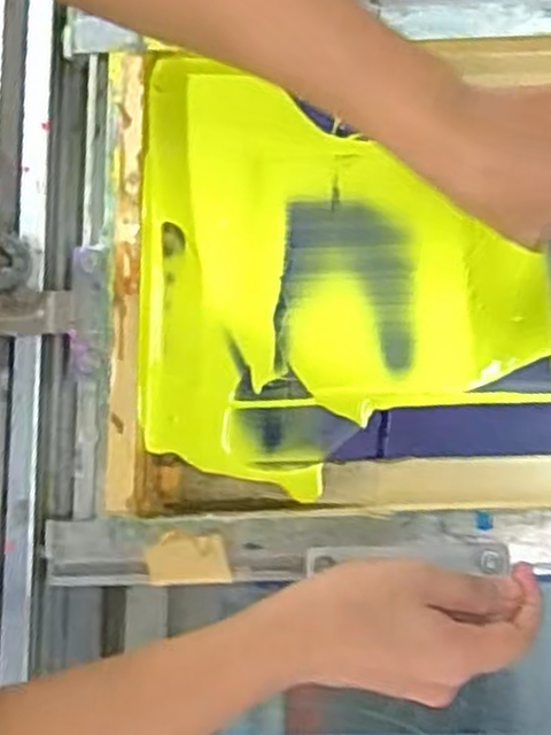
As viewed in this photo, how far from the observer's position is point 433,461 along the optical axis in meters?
0.54

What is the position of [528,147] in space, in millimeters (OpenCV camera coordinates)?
(125, -109, 392)

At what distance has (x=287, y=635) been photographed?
16.69 inches

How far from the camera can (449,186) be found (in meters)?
0.41

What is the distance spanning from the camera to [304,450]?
54.6 cm

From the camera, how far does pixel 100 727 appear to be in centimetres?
38.1

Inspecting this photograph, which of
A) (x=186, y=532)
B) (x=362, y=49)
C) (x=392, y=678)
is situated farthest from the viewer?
(x=186, y=532)

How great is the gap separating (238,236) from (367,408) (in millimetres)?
144

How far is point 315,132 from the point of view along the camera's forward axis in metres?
0.55

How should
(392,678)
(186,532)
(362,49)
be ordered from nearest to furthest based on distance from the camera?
(362,49) < (392,678) < (186,532)

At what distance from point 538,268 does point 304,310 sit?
155mm

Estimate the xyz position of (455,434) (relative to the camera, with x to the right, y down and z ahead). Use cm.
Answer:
(11.6, 4.1, 53.7)

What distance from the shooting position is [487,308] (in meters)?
0.53

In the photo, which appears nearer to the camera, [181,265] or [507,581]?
[507,581]

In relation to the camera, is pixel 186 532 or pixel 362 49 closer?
pixel 362 49

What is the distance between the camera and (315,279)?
1.810 feet

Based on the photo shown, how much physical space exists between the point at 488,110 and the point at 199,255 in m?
0.23

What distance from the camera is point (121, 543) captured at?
534 mm

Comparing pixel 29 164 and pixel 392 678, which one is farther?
pixel 29 164

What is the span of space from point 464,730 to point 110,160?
1.381 ft

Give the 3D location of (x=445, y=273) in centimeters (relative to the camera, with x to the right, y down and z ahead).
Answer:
(11.2, -6.2, 53.5)

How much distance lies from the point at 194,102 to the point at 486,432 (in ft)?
0.96

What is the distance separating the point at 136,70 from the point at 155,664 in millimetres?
366
